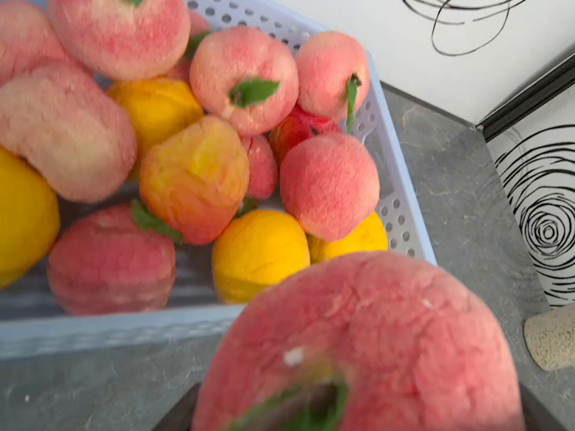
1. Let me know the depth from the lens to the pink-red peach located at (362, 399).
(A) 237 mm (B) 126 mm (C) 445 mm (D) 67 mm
D
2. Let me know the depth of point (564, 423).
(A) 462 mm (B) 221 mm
A
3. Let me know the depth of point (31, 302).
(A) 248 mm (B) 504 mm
A
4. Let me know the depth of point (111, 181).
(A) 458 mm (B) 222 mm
B
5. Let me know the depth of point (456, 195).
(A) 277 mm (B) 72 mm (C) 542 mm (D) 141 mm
C
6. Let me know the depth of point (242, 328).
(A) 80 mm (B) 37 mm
A
